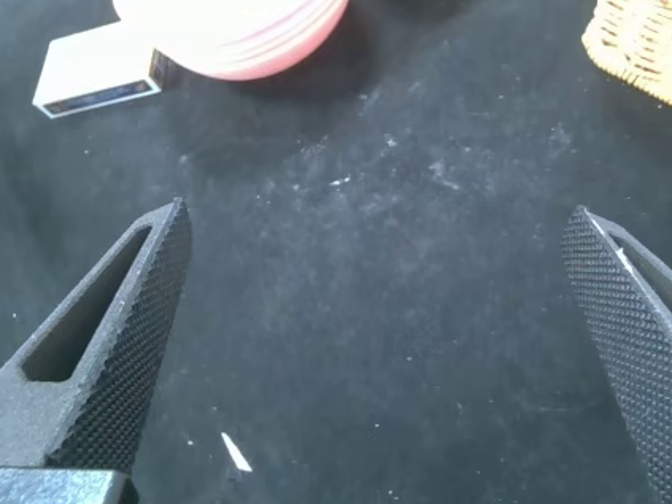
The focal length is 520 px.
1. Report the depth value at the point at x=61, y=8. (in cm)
44.2
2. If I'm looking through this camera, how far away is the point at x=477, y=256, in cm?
24.8
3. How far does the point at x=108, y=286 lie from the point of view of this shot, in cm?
10.4
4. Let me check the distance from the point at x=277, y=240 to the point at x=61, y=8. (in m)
0.331
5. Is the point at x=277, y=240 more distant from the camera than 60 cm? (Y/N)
N
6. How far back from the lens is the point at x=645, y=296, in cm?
9.8
